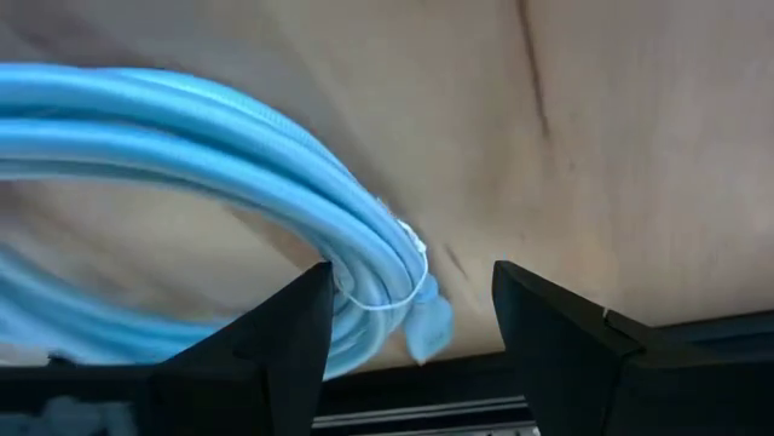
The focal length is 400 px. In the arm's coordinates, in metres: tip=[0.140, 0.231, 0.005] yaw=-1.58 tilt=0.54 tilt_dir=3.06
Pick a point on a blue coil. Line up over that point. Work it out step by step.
Blue coil: at (207, 182)
Going straight down, the gripper lands at: (422, 244)
Gap right in the picture ≈ -0.049 m
Gap up in the picture ≈ 0.035 m
Picture right, in the arm's axes = (cos(yaw), sin(yaw)) = (cos(-1.58), sin(-1.58)) = (-0.009, -1.000)
Picture up, in the arm's axes = (-sin(yaw), cos(yaw)) = (1.000, -0.009)
Move = gap right · picture right + gap up · picture up = -0.049 · (-0.009, -1.000) + 0.035 · (1.000, -0.009) = (0.035, 0.049) m
Goal = tip + move = (0.140, 0.231) + (0.035, 0.049) = (0.175, 0.280) m
Length of the move = √(0.035² + 0.049²) = 0.060 m
Lined up already (within 0.02 m)? 0.060 ≥ 0.02, so no
